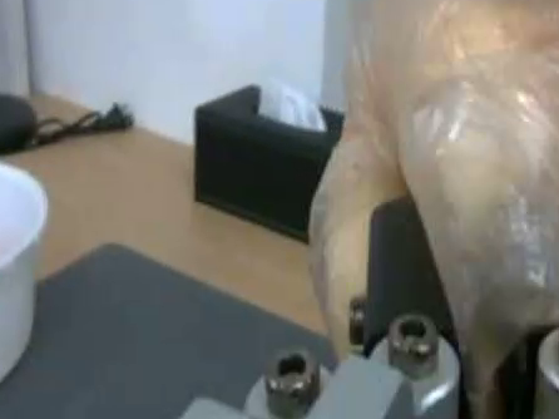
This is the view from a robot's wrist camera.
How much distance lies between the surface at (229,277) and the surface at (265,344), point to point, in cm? It comes to 10.9cm.
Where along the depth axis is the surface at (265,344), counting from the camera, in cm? About 59.5cm.
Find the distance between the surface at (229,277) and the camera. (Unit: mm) 689mm from the camera.
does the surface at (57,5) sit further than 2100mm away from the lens No
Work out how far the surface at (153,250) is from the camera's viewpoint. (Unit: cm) Maybe 72.7cm.
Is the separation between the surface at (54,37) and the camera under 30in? No
